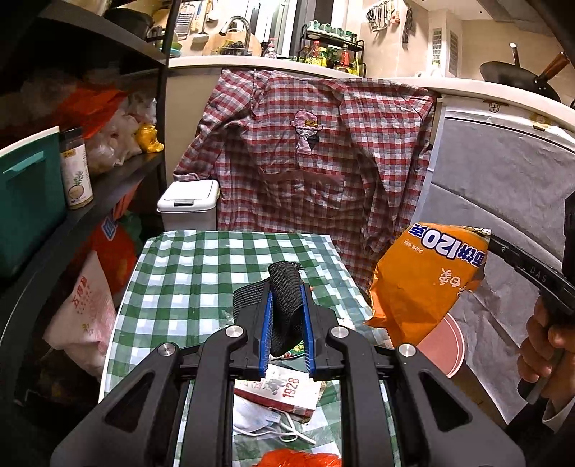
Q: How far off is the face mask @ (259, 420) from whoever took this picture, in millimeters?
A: 180 millimeters
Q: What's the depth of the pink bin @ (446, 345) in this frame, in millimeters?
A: 386 millimeters
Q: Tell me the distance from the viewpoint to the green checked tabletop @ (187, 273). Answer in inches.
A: 16.0 inches
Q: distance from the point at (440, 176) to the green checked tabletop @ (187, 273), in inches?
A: 26.0 inches
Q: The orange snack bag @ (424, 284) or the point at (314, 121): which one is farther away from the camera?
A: The point at (314, 121)
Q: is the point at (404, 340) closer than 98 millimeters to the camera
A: No
